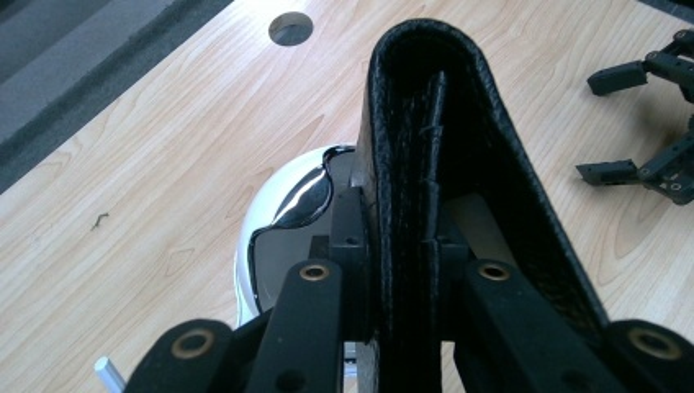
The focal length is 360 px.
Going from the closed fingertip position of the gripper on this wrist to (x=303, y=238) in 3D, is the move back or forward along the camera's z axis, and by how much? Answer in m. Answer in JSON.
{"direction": "forward", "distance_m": 0.073}

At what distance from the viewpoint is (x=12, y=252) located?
31.4cm

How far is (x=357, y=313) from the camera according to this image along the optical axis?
3.22 inches

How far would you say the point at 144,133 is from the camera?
1.151 feet

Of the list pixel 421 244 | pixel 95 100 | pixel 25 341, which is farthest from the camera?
pixel 95 100

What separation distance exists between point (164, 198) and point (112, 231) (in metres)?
0.053

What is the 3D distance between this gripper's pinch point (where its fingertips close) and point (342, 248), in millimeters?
34

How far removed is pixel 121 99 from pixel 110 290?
196 millimetres

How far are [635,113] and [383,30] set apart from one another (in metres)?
0.254

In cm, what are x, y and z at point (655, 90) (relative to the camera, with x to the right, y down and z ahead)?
(29.0, -10.0, 33.2)

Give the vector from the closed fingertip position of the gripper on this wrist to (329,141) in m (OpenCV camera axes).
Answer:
(-0.026, -0.059, 0.222)

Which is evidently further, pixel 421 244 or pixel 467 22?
pixel 467 22

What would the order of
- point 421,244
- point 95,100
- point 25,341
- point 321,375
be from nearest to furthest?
1. point 321,375
2. point 421,244
3. point 25,341
4. point 95,100

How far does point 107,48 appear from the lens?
1.145 m

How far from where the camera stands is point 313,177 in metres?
0.194

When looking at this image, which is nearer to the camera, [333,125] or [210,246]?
[210,246]

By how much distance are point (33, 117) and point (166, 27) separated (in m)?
0.487

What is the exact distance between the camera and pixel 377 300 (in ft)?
0.263

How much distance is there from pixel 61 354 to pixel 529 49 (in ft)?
1.646

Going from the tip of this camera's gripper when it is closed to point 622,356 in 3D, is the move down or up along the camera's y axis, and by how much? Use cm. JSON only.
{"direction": "down", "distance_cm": 1.8}

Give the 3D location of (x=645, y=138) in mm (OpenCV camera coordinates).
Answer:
(268, -52, 316)

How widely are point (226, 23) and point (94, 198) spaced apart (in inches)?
9.05

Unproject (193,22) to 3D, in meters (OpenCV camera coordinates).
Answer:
(-0.506, -0.576, 1.164)

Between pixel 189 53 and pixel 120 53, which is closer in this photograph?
pixel 189 53

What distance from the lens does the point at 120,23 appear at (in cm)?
117.5

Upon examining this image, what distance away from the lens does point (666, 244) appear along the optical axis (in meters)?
0.283

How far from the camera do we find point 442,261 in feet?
0.257
